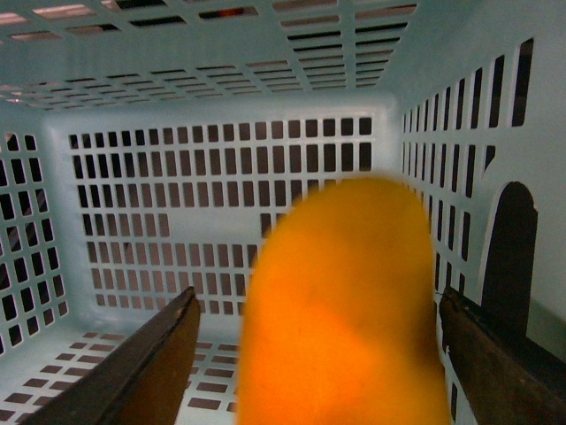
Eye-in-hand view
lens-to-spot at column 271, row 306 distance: 98mm.
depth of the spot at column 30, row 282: 310mm.
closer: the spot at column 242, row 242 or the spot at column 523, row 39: The spot at column 523, row 39.
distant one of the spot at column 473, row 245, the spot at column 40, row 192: The spot at column 40, row 192.
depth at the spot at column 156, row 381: 79mm.
